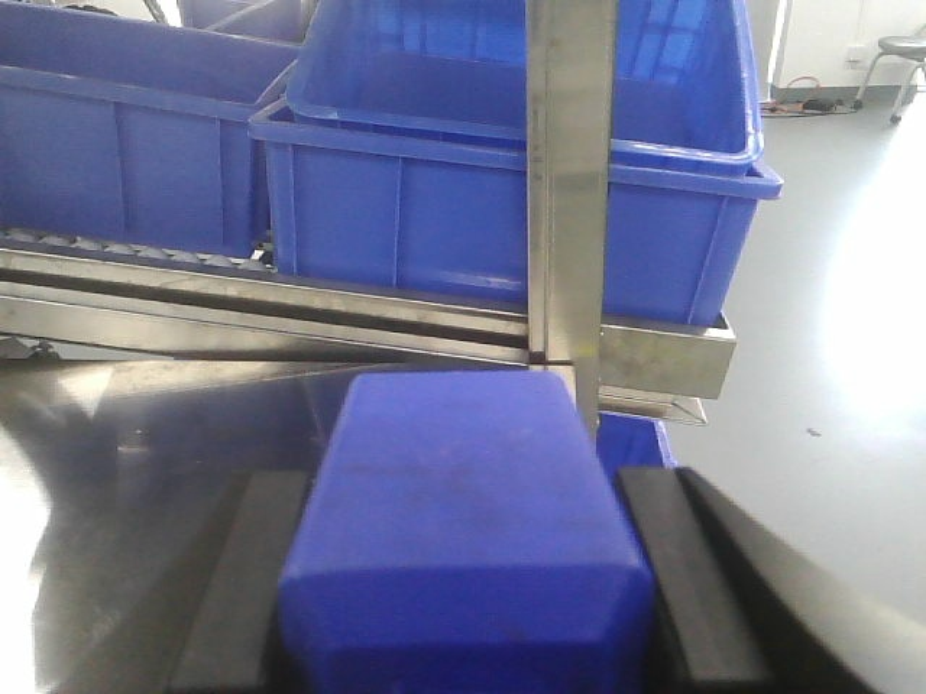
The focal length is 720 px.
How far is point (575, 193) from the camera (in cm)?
57.1
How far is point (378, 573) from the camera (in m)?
0.08
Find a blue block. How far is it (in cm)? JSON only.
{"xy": [468, 560], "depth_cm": 7.9}
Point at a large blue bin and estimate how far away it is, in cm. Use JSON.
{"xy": [126, 145], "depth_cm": 70.8}
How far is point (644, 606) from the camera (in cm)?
8.2
